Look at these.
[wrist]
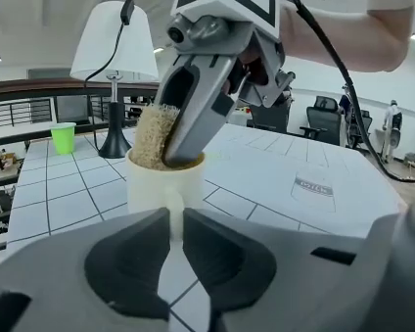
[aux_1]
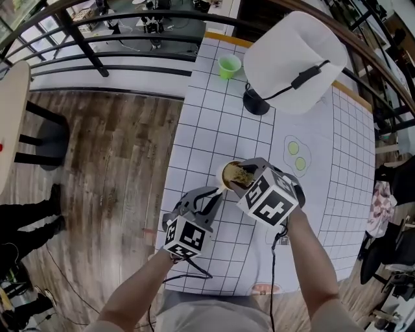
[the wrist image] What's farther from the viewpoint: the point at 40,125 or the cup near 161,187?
point at 40,125
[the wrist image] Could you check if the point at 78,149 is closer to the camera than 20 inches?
Yes.
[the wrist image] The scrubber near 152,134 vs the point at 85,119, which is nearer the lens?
scrubber near 152,134
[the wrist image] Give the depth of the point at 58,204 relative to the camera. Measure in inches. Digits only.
5.9
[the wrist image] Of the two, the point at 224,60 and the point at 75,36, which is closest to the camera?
point at 224,60
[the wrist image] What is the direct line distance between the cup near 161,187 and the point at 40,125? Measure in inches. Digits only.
232.6
